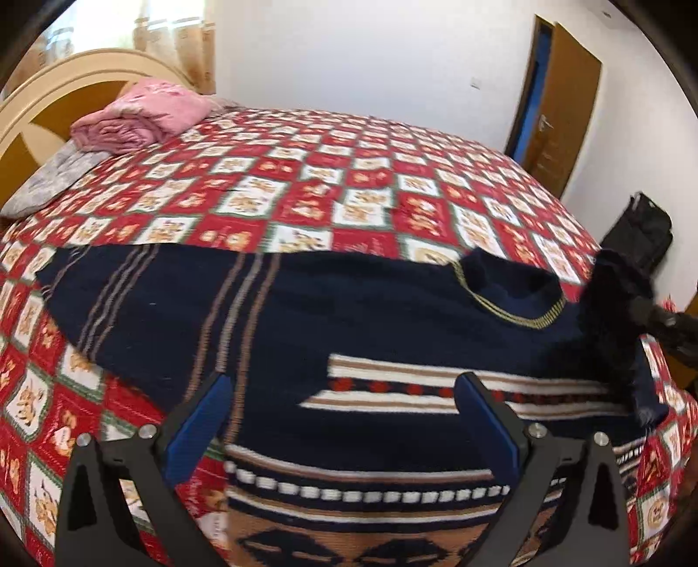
- What's the range from the camera to the bed at (349, 174) (meters)? Number only.
= 0.501
- does the camera sit more than 0.1 m from pixel (558, 358)
= Yes.
- Now find how far the bed at (349, 174) is from the navy knitted sweater at (305, 314). [meters] Number only.
= 0.382
- If you measured straight from pixel (180, 239) to pixel (465, 405) with a ruler, what would you get (meters)? Number only.
= 0.350
- Which one is more in the foreground, pixel (180, 239) or pixel (465, 405)?
= pixel (465, 405)
- Would you say pixel (283, 140) or the navy knitted sweater at (305, 314) is farther from the camera?
= pixel (283, 140)
- camera to pixel (284, 425) distance pls
[meters] Number only.
= 0.158
- Say the depth of pixel (157, 111). [meters] Number only.
= 0.613
